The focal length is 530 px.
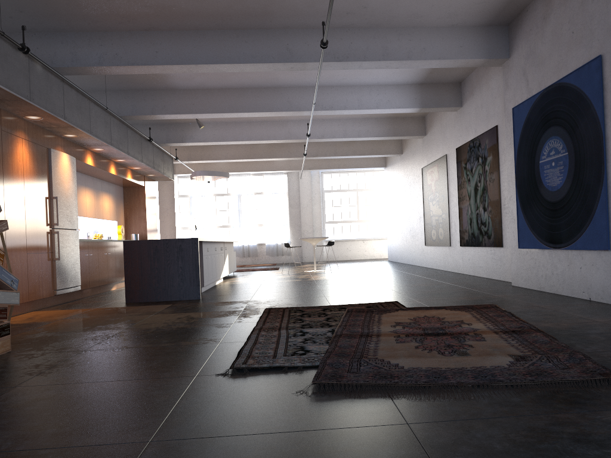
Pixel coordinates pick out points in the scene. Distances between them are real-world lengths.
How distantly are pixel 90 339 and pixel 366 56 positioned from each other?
5.46m

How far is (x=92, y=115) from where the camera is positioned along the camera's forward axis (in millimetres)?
8742

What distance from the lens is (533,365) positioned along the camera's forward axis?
10.2 feet

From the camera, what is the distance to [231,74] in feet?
31.9

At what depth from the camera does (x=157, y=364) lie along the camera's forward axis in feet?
12.1

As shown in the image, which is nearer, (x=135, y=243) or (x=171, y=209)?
(x=135, y=243)

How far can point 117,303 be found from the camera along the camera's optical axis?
817 centimetres

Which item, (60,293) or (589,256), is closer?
(589,256)

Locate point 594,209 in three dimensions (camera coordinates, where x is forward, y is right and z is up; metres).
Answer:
(5.93, 2.99, 0.35)

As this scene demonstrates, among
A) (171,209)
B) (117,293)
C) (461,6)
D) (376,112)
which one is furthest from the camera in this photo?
(171,209)

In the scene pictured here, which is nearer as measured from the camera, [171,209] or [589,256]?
[589,256]

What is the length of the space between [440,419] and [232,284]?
355 inches

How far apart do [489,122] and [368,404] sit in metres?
7.95

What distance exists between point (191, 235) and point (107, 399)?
758 inches

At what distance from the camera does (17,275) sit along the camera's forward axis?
7058 mm

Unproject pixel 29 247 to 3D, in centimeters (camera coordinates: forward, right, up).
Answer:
(743, -420, -9)

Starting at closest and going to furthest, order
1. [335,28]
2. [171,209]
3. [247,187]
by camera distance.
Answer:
1. [335,28]
2. [171,209]
3. [247,187]

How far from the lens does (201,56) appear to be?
769cm

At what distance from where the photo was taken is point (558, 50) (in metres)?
6.59

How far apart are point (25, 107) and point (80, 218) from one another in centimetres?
483

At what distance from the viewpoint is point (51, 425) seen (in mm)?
2488

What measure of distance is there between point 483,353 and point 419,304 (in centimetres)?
296

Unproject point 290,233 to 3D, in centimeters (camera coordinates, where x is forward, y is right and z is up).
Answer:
(2202, -157, 30)
